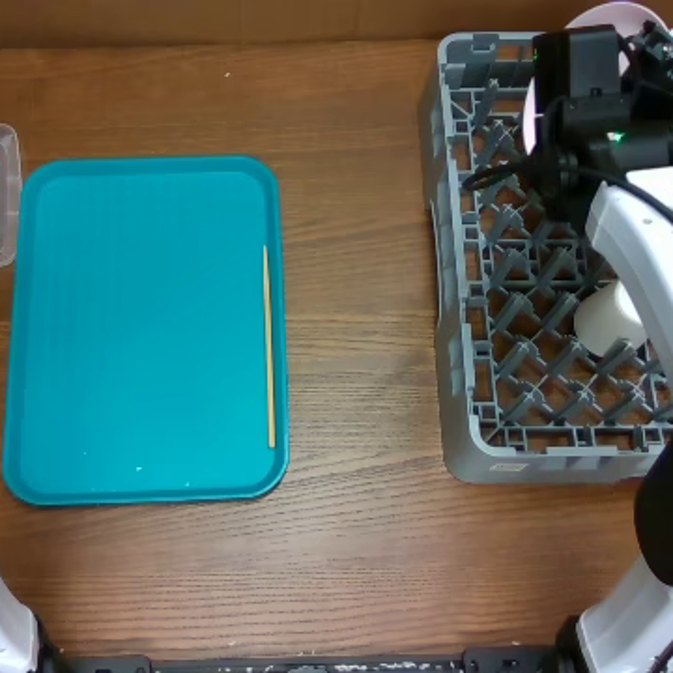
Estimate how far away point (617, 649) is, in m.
0.631
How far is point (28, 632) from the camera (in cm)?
67.6
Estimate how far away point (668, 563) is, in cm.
49.4
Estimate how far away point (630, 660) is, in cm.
62.3
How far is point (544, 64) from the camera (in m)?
0.642
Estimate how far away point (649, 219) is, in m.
0.534
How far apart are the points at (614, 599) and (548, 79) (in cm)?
39.0
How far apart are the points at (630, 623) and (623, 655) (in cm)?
3.7
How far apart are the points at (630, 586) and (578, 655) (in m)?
0.127
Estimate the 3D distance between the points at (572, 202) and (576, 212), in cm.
0.9
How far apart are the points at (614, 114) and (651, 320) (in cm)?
17.9
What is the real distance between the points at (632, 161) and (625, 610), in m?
0.315
